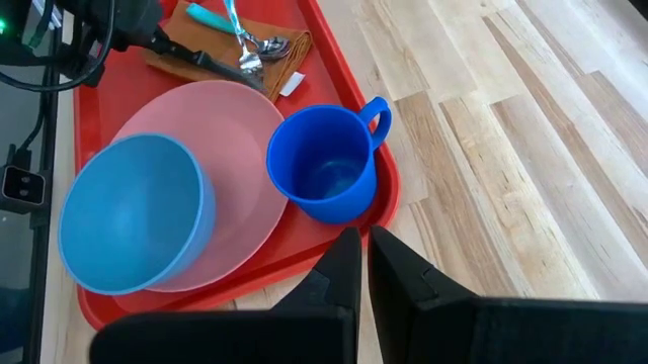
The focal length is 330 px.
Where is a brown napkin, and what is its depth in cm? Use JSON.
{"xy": [189, 33], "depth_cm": 46.1}
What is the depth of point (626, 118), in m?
0.311
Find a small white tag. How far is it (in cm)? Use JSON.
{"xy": [296, 80], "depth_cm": 39.7}
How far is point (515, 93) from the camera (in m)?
0.343
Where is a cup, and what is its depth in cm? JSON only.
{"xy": [325, 145], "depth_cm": 31.8}
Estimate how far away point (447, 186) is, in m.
0.324
